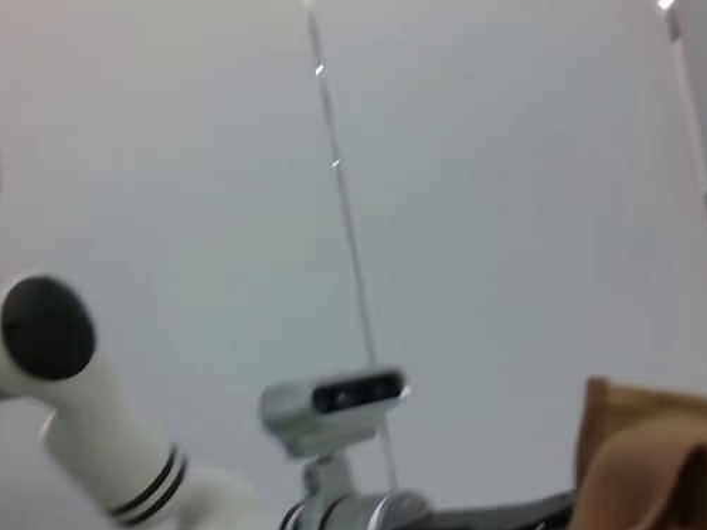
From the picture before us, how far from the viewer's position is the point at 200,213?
3.034 feet

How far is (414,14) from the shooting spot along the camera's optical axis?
993 millimetres

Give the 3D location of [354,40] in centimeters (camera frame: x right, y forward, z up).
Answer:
(0.2, 97.4, 25.4)

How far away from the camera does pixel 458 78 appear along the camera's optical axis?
1.001 meters

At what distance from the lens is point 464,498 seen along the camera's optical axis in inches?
38.03

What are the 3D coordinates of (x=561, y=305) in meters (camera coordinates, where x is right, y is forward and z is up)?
(0.247, 1.012, -0.048)

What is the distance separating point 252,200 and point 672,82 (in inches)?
21.39

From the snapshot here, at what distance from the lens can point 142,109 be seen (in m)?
0.921

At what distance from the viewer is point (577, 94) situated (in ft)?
3.398

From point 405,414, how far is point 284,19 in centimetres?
45.9

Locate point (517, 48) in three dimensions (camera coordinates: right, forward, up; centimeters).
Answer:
(19.5, 101.9, 25.6)

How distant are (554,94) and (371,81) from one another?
8.90 inches

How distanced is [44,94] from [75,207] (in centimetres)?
12.1

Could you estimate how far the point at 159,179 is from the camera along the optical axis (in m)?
0.919

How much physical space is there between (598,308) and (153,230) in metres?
0.523

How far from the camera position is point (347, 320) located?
949 millimetres

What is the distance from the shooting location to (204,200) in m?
0.926

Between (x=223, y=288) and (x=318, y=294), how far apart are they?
4.06 inches
